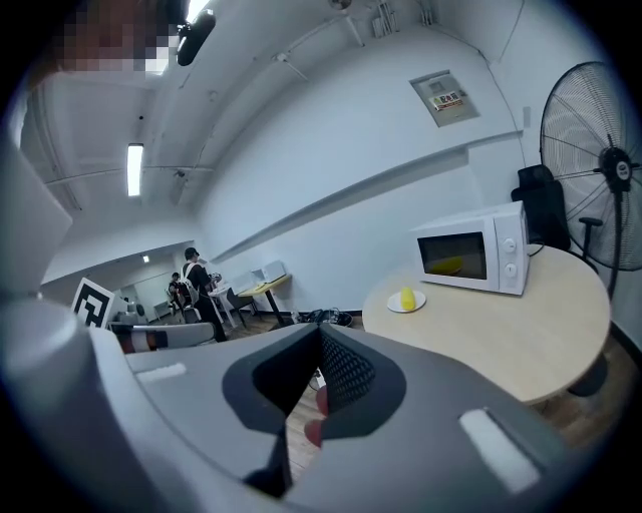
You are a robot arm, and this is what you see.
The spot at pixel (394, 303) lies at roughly 56.2cm from the camera.
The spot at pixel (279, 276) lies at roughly 213.9cm from the camera.
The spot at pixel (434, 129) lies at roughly 88.8cm from the camera.
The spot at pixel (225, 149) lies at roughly 209.2cm from the camera.
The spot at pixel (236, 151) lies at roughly 204.8cm from the camera.
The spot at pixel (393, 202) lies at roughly 136.5cm from the camera.
